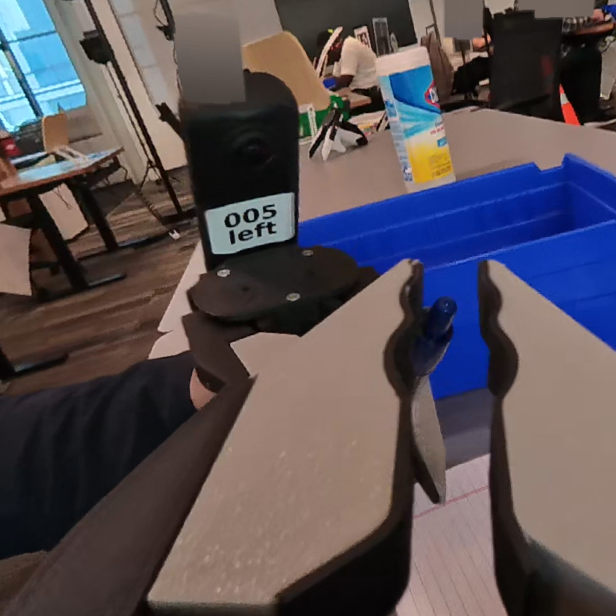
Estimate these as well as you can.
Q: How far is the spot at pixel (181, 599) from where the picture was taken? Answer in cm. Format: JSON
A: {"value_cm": 6.8}
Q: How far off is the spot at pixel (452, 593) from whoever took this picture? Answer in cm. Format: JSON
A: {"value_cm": 26.6}
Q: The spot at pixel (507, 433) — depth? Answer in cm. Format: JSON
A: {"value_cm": 8.0}
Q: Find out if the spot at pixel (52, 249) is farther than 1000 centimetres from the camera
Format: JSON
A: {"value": false}
